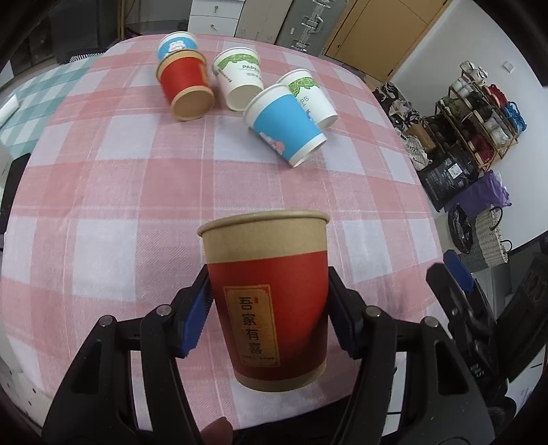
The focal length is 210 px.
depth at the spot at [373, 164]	31.7 centimeters.
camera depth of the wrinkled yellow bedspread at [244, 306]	Not in the image.
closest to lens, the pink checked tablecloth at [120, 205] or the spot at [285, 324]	The spot at [285, 324].
